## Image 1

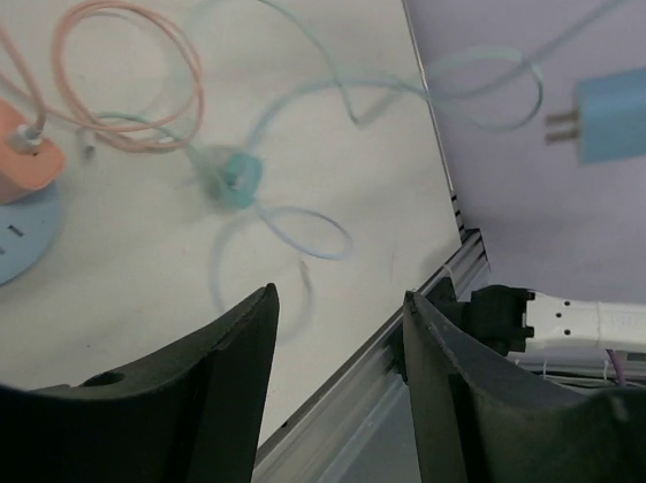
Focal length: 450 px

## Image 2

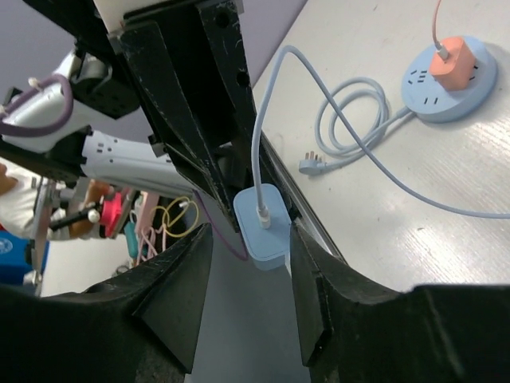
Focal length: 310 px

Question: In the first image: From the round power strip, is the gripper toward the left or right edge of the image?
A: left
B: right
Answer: B

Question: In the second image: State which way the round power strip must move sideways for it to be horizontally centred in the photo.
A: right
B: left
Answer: B

